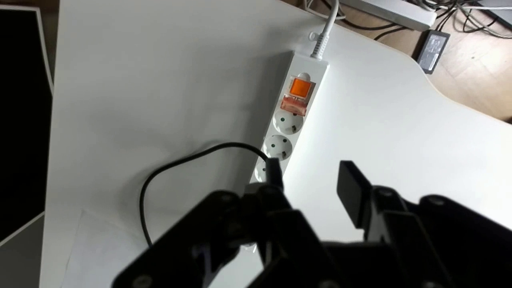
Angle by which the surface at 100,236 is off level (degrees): 1
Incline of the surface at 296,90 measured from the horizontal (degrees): 4
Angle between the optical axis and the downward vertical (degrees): 24
